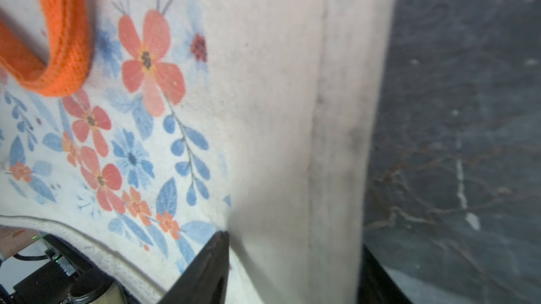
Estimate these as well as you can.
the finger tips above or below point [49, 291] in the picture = above
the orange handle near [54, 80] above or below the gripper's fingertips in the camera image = above
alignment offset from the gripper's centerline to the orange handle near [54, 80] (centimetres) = left by 11.5, up by 5.8
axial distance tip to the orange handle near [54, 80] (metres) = 0.038
